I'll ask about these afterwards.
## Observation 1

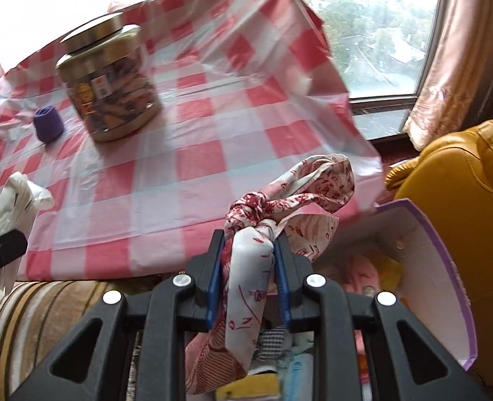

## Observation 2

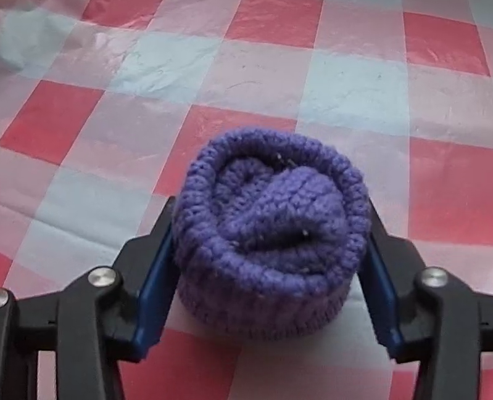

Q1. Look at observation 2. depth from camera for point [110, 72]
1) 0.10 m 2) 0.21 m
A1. 2

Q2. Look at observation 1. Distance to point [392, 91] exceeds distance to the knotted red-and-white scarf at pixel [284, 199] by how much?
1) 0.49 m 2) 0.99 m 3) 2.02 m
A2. 2

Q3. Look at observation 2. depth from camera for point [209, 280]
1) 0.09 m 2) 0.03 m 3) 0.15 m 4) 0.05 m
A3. 1

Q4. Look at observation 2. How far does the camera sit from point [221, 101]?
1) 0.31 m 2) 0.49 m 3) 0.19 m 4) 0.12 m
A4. 3

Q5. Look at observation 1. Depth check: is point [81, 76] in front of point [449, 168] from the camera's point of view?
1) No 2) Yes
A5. 2

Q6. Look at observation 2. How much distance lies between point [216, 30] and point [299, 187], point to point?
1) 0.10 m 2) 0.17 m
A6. 2

